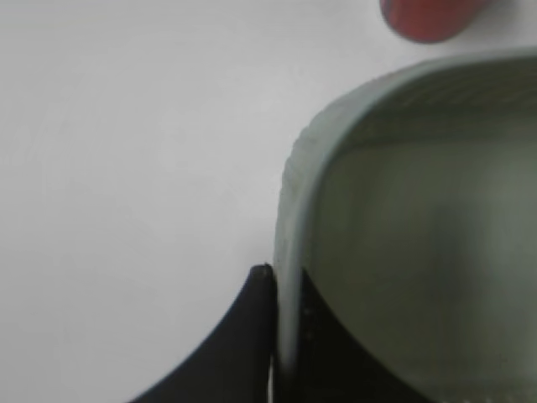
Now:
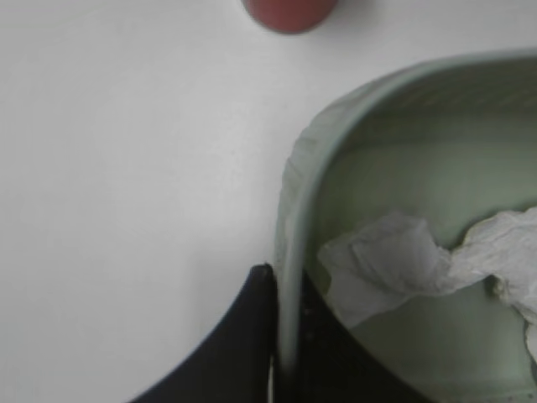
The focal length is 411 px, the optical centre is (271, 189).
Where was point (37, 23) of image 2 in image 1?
[195, 33]
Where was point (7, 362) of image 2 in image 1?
[153, 327]
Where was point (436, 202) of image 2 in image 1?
out of view
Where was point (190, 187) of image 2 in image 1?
hidden
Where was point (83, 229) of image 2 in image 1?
[225, 216]
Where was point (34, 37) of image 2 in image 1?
[192, 45]
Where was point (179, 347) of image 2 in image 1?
hidden
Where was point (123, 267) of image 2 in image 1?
[258, 252]
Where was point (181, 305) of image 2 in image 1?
hidden
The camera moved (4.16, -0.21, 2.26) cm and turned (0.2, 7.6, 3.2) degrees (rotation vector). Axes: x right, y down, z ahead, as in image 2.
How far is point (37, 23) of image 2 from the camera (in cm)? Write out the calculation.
Same point in image 1: (195, 33)
Lens distortion: small
With the camera's turn undone = (195, 33) rotated by (-0.2, -7.6, -3.2) degrees = (128, 35)
Parallax in x = 128 - 37 = 91 px
Pixels from centre = 128 - 271 = -143 px
Depth = (focal length * move right - pixels from centre * move ahead) / parallax = (411 * 4.16 - (-143) * 2.26) / 91 = (1709.76 - (-323.18)) / 91 = 2032.94 / 91 = 22.3 cm
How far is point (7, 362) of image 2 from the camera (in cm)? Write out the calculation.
Same point in image 1: (153, 327)
Lens distortion: small
With the camera's turn undone = (153, 327) rotated by (-0.2, -7.6, -3.2) degrees = (100, 343)
Parallax in x = 100 - 7 = 93 px
Pixels from centre = 100 - 271 = -171 px
Depth = (focal length * move right - pixels from centre * move ahead) / parallax = (411 * 4.16 - (-171) * 2.26) / 93 = (1709.76 - (-386.46)) / 93 = 2096.22 / 93 = 22.5 cm
